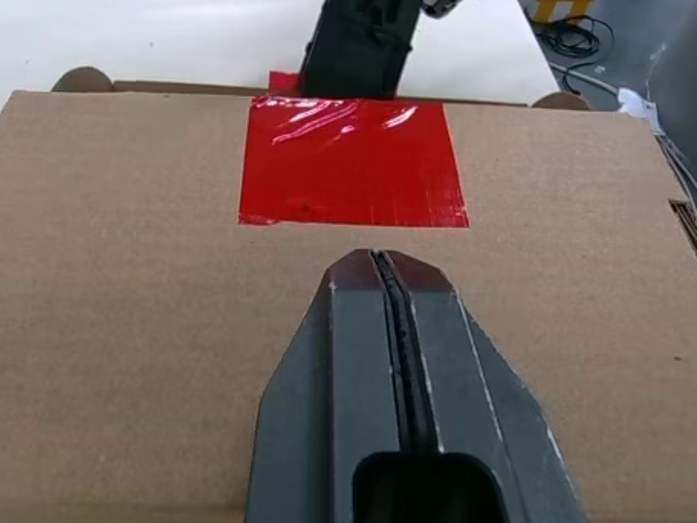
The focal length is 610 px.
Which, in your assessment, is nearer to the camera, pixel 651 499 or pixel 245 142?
pixel 651 499

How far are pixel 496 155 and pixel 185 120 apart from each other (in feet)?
0.23

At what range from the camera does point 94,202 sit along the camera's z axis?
114mm

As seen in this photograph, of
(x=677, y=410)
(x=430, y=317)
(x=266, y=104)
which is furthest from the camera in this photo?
(x=266, y=104)

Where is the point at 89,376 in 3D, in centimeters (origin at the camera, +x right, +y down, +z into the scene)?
(-4.0, 1.8, 9.3)

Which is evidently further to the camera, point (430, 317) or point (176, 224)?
point (176, 224)

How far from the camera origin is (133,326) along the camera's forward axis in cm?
9.9

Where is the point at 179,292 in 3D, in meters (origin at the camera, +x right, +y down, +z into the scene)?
(-0.029, 0.005, 0.103)

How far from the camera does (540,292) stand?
110 millimetres

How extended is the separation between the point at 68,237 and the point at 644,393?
4.07 inches

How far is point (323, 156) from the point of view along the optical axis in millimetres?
129

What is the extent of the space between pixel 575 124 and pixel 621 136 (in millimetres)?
11

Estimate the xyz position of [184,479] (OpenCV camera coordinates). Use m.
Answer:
(-0.023, 0.030, 0.084)

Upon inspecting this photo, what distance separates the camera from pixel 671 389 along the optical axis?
101mm

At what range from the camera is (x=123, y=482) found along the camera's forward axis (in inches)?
3.28

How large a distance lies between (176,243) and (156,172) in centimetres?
1.9

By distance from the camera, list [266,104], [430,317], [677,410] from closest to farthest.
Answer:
[430,317] → [677,410] → [266,104]

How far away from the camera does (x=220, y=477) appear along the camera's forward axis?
0.09 meters

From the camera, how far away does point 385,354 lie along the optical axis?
0.07 m

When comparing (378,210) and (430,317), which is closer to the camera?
(430,317)

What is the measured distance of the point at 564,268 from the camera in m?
0.11

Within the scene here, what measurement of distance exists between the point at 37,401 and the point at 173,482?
1.00 inches
